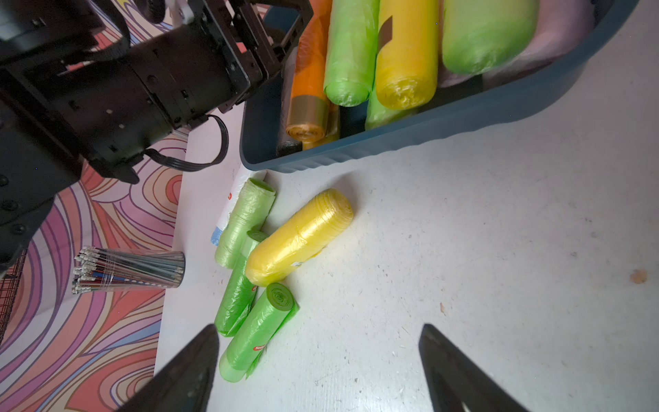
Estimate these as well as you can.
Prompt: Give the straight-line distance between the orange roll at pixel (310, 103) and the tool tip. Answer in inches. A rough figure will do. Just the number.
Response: 9

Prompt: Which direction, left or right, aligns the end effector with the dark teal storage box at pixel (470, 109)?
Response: right

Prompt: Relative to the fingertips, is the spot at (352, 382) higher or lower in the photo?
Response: Lower.

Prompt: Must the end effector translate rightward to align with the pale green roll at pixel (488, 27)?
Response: Yes.

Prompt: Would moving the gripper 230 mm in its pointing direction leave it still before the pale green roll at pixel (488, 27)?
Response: No.

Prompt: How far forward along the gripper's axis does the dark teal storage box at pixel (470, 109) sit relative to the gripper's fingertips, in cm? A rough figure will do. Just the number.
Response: 9

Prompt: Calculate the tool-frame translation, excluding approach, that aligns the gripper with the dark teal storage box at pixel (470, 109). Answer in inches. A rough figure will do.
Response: right by 4, up by 3

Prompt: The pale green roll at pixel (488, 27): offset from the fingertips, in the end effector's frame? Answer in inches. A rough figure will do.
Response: right by 4, up by 5, forward by 4

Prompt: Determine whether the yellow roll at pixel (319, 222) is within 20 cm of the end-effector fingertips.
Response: Yes.

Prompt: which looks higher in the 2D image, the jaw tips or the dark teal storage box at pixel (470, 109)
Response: The dark teal storage box at pixel (470, 109).

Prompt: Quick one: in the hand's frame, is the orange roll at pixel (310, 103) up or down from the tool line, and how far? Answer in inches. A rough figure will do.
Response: up by 3

